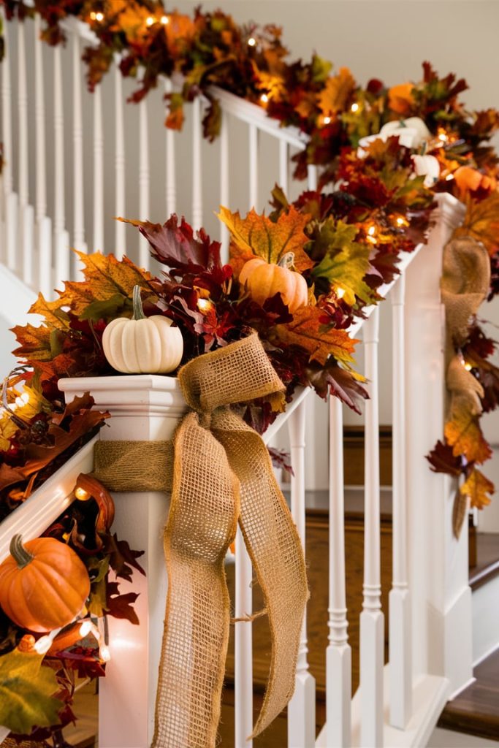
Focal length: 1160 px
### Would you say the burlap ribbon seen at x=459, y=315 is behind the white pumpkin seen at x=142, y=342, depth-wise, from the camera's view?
yes

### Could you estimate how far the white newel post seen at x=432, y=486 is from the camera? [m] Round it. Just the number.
2.2

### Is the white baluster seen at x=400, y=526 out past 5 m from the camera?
no

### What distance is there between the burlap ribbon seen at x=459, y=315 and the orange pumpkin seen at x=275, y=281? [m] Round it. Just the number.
0.7

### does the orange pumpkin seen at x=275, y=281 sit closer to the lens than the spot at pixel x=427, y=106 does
yes

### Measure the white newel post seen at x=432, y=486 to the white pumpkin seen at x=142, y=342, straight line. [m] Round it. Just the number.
0.9

